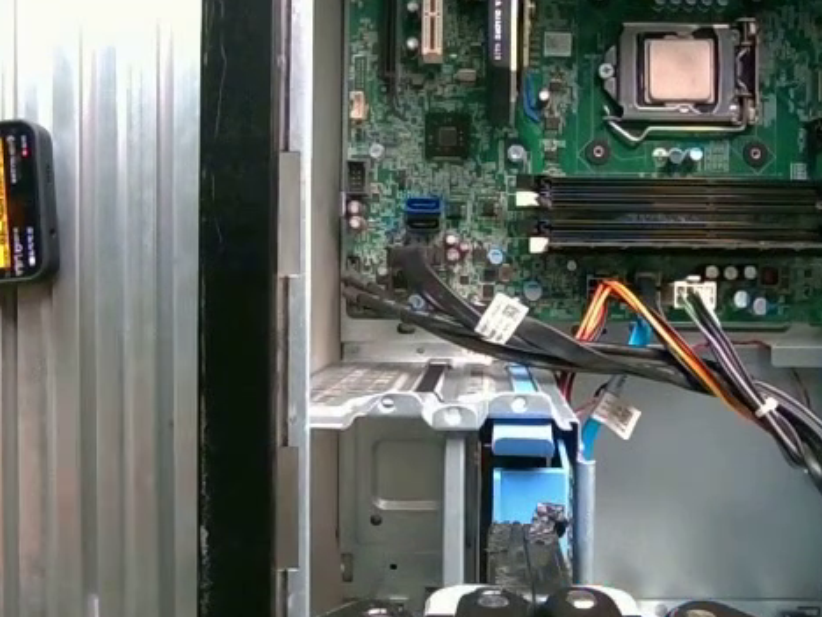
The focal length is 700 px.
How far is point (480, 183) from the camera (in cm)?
32.9
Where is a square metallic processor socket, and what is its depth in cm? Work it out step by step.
Position in the image: (678, 64)
Edges: (645, 70), (715, 70)
Apparent size = 715 - 645 = 70 px
True size: about 3.3 cm
Depth = focal length * true size / apparent size = 700 * 3.3 / 70 = 33.0 cm
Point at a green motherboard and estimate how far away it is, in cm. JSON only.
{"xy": [605, 51], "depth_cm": 32.9}
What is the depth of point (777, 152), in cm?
32.9
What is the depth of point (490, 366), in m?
0.29
